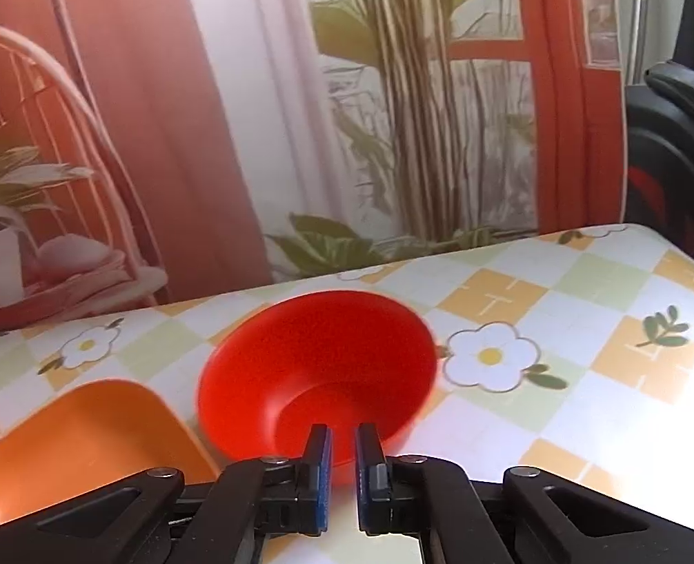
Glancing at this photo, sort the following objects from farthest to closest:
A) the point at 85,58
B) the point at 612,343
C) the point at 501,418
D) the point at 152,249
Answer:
the point at 152,249 → the point at 85,58 → the point at 612,343 → the point at 501,418

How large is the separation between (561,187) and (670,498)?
0.38 meters

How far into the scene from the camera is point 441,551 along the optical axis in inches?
2.50

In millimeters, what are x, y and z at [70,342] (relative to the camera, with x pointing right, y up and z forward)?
(-240, -49, 399)

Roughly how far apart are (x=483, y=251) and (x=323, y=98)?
0.20m

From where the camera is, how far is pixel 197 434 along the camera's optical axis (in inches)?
10.92

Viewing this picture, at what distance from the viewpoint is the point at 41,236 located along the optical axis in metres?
0.48

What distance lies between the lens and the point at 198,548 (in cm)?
6.2

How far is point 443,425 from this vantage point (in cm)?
26.4

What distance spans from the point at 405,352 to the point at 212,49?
318 mm

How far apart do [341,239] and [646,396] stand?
1.142 feet

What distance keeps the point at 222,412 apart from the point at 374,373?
0.09 m

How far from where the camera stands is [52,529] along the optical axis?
66 mm

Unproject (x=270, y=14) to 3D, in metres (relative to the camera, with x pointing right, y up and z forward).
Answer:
(-0.065, 0.232, 0.400)

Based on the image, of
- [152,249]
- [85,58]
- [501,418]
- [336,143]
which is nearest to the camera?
[501,418]

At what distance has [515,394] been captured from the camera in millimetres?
270

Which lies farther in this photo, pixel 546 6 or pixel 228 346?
pixel 546 6

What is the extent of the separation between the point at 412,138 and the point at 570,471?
0.35 metres

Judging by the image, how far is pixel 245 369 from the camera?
276mm

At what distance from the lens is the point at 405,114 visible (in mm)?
466

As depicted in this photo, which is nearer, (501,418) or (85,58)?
(501,418)

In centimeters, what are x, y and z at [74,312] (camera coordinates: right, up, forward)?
(-31.0, -3.1, 53.0)

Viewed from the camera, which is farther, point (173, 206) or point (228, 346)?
point (173, 206)
